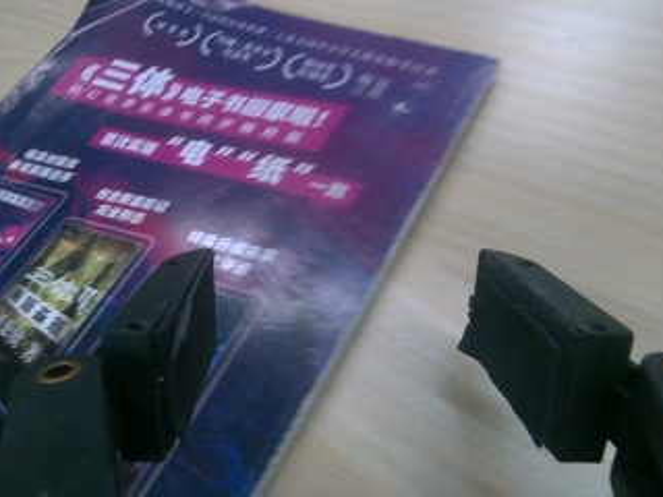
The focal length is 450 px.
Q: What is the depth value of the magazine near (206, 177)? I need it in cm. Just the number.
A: 16.2
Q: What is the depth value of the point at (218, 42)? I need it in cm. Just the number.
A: 19.8
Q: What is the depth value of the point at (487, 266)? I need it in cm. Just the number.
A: 9.2
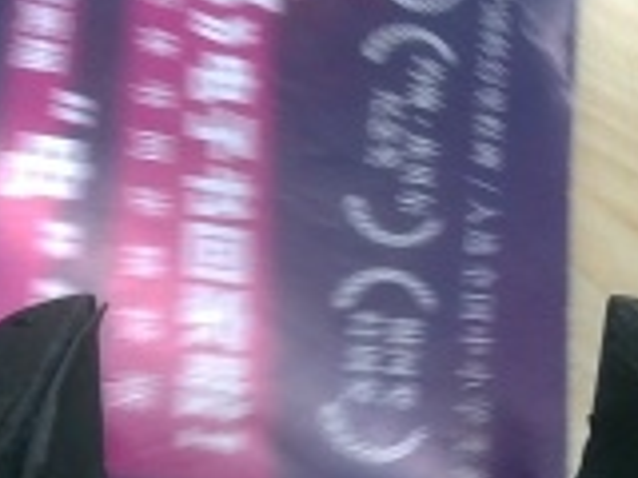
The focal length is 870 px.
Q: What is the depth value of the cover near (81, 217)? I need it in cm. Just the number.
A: 12.8
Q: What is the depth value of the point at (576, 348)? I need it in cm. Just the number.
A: 13.5
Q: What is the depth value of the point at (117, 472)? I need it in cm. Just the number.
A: 11.2
